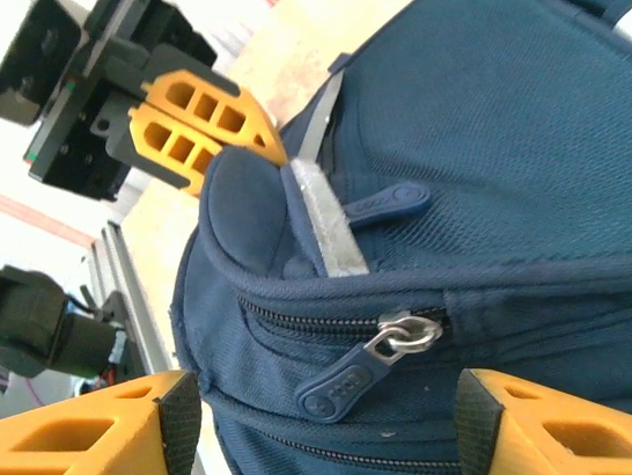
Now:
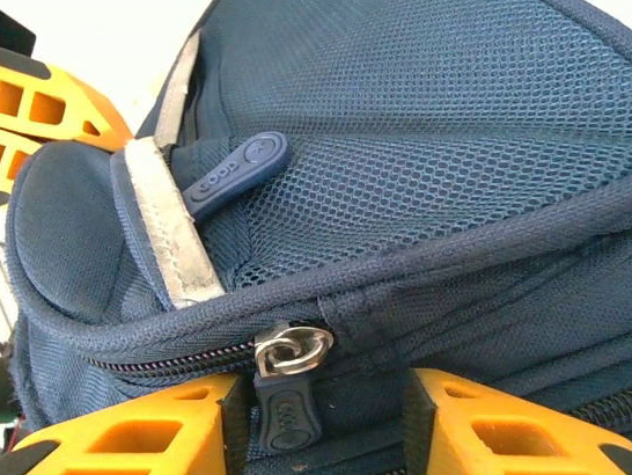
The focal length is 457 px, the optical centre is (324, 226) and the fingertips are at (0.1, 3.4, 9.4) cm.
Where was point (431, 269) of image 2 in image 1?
[541, 284]
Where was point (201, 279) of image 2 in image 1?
[353, 261]
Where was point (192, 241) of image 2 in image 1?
[347, 235]
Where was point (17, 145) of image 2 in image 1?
[204, 144]
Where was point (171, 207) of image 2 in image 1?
[332, 211]
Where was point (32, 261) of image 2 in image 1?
[220, 224]
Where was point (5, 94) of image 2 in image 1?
[204, 103]
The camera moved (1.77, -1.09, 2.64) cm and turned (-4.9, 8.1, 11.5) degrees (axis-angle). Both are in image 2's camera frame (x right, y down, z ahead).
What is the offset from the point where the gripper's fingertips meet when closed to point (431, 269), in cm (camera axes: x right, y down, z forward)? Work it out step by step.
Match in image 1: (541, 284)
Lens distortion: small
Corrected for the turn = (541, 284) rotated by (4.9, -8.1, -11.5) degrees = (469, 207)
Shift in y = 207 − 269 = -62 px
Pixels from centre = 207 − 226 = -19 px
Depth = (focal length × move down − pixels from centre × move ahead) / shift = (457 × (-1.09) − (-19) × 2.64) / (-62) = (-498.13 − (-50.16)) / (-62) = -447.97 / (-62) = 7.2 cm
Right of the camera = (x − centre x) × depth / focal length = (431 − 324) × 7.2 / 457 = 1.7 cm
Down from the camera = (y − centre y) × depth / focal length = (269 − 226) × 7.2 / 457 = 0.7 cm
From the fingertips = (right, down, depth) − fingertips = (1.7, 0.7, 7.2) − (0.1, 3.4, 9.4) = (1.6, -2.7, -2.2) cm
Between the fingers? no
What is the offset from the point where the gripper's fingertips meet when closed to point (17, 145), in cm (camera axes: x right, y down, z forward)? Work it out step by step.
Match in image 1: (204, 144)
Lens distortion: small
Corrected for the turn = (204, 144) rotated by (4.9, -8.1, -11.5) degrees = (110, 132)
Shift in x = 110 − 17 = 93 px
Pixels from centre = 110 − 324 = -214 px
Depth = (focal length × move right − pixels from centre × move ahead) / shift = (457 × 1.77 − (-214) × 2.64) / 93 = (808.89 − (-564.96)) / 93 = 1373.85 / 93 = 14.8 cm
Right of the camera = (x − centre x) × depth / focal length = (17 − 324) × 14.8 / 457 = -9.9 cm
Down from the camera = (y − centre y) × depth / focal length = (145 − 226) × 14.8 / 457 = -2.6 cm
From the fingertips = (right, down, depth) − fingertips = (-9.9, -2.6, 14.8) − (0.1, 3.4, 9.4) = (-10.0, -6.0, 5.4) cm
Between the fingers? no
